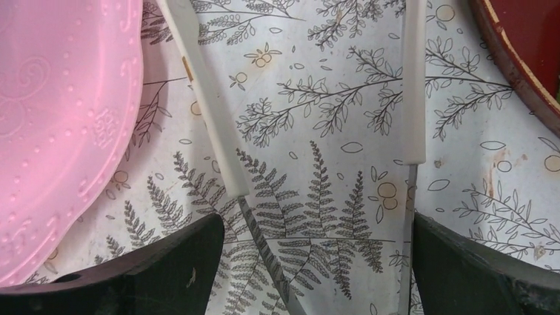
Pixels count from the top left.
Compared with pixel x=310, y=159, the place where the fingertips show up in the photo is lower.
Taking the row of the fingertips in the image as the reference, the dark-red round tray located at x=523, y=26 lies above it.
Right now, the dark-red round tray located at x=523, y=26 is 13.6 cm from the gripper tips.
